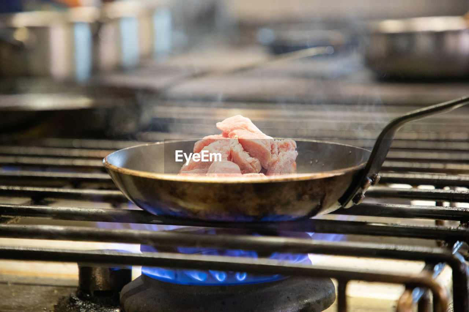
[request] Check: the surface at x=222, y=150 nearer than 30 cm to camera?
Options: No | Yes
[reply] No
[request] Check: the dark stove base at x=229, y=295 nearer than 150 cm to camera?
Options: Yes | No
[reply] Yes
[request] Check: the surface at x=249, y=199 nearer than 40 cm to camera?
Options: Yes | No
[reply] No
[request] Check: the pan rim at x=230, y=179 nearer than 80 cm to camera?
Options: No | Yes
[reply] Yes
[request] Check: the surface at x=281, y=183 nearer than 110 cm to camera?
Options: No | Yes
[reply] Yes
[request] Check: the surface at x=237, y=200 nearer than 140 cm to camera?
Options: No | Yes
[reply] Yes
